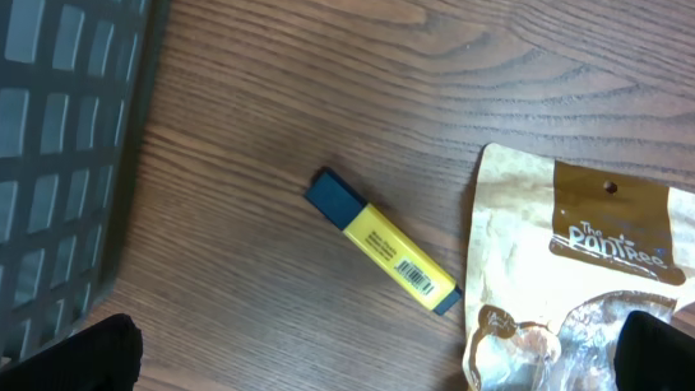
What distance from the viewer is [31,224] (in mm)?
178

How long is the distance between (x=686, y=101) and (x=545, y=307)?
0.148 metres

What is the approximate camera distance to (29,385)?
66 mm

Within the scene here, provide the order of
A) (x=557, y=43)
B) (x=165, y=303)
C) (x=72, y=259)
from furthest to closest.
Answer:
(x=165, y=303) → (x=557, y=43) → (x=72, y=259)

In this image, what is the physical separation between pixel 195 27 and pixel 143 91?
0.052 metres

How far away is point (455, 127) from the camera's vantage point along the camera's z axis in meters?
0.253

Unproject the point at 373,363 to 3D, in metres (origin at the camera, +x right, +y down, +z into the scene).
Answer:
(0.018, 0.115, 0.282)

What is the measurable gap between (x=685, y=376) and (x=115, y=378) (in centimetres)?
10.9

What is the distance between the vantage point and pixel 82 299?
0.244 m

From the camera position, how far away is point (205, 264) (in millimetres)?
286

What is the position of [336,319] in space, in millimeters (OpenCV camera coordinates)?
(-7, 83, 281)

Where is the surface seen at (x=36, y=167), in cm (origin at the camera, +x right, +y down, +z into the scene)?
(-12.7, -1.2, 17.2)

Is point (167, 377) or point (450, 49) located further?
point (167, 377)

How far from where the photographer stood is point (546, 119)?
246 mm

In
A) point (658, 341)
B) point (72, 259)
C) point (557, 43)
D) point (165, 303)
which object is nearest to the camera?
point (658, 341)

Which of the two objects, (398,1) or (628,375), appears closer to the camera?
(628,375)

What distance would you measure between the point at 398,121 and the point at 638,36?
0.485 ft

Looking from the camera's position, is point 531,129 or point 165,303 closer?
point 531,129

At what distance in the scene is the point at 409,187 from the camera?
26.2 cm

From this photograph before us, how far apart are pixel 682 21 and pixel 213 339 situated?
14.06 inches

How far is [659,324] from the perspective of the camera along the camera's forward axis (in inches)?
3.16

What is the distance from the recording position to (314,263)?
0.277m

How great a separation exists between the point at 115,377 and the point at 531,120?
0.242 metres
